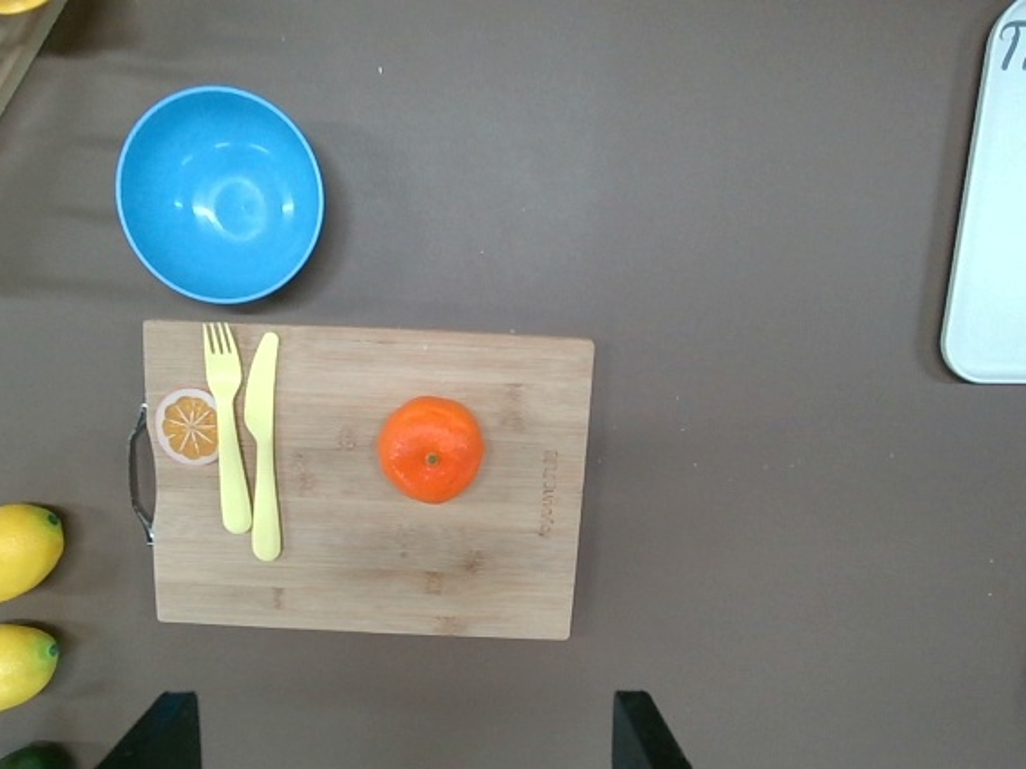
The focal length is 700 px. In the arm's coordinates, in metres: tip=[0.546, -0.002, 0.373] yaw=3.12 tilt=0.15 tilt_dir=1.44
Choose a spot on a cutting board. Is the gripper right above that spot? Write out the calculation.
Cutting board: pixel (377, 561)
Spot straight below the gripper: (444, 425)
Offset right in the picture ≈ -0.056 m
Offset up in the picture ≈ -0.119 m
Picture right, in the arm's axes = (cos(yaw), sin(yaw)) = (cos(3.12), sin(3.12)) = (-1.000, 0.022)
Picture up, in the arm's axes = (-sin(yaw), cos(yaw)) = (-0.022, -1.000)
Move = offset right * picture right + offset up * picture up = -0.056 * (-1.000, 0.022) + (-0.119) * (-0.022, -1.000) = (0.059, 0.118) m
Target = tip + move = (0.546, -0.002) + (0.059, 0.118) = (0.605, 0.116) m
Length of the move = sqrt(0.059^2 + 0.118^2) = 0.132 m
Lined up (within 0.02 m)? 0.132 >= 0.02, so no
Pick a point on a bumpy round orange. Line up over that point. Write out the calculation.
Bumpy round orange: pixel (433, 447)
Spot straight below the gripper: (444, 425)
Offset right in the picture ≈ -0.007 m
Offset up in the picture ≈ -0.015 m
Picture right, in the arm's axes = (cos(yaw), sin(yaw)) = (cos(3.12), sin(3.12)) = (-1.000, 0.022)
Picture up, in the arm's axes = (-sin(yaw), cos(yaw)) = (-0.022, -1.000)
Move = offset right * picture right + offset up * picture up = -0.007 * (-1.000, 0.022) + (-0.015) * (-0.022, -1.000) = (0.007, 0.015) m
Target = tip + move = (0.546, -0.002) + (0.007, 0.015) = (0.553, 0.013) m
Length of the move = sqrt(0.007^2 + 0.015^2) = 0.017 m
Lined up already (within 0.02 m)? 0.017 < 0.02, so yes
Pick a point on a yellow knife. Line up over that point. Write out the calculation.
Yellow knife: pixel (263, 370)
Spot straight below the gripper: (444, 425)
Offset right in the picture ≈ -0.134 m
Offset up in the picture ≈ 0.032 m
Picture right, in the arm's axes = (cos(yaw), sin(yaw)) = (cos(3.12), sin(3.12)) = (-1.000, 0.022)
Picture up, in the arm's axes = (-sin(yaw), cos(yaw)) = (-0.022, -1.000)
Move = offset right * picture right + offset up * picture up = -0.134 * (-1.000, 0.022) + 0.032 * (-0.022, -1.000) = (0.133, -0.035) m
Target = tip + move = (0.546, -0.002) + (0.133, -0.035) = (0.679, -0.037) m
Length of the move = sqrt(0.133^2 + (-0.035)^2) = 0.138 m
Lined up already (within 0.02 m)? 0.138 >= 0.02, so no
